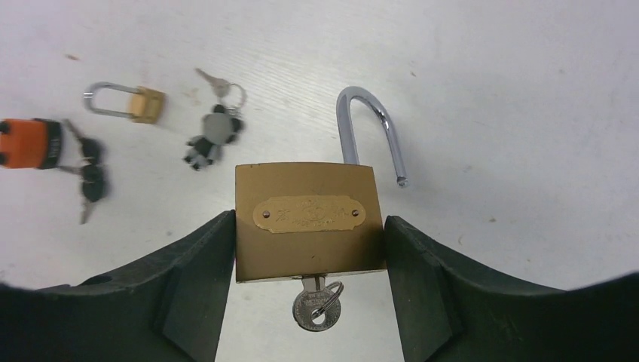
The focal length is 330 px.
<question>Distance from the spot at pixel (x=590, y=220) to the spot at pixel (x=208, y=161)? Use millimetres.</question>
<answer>308 millimetres</answer>
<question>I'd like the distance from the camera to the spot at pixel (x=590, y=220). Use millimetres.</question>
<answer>249 millimetres</answer>
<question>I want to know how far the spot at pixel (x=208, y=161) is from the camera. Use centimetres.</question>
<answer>28 centimetres</answer>
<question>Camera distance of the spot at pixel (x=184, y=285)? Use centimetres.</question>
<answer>9 centimetres</answer>
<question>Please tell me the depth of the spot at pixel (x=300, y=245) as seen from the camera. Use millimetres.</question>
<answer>133 millimetres</answer>
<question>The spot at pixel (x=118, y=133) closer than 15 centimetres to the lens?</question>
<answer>no</answer>
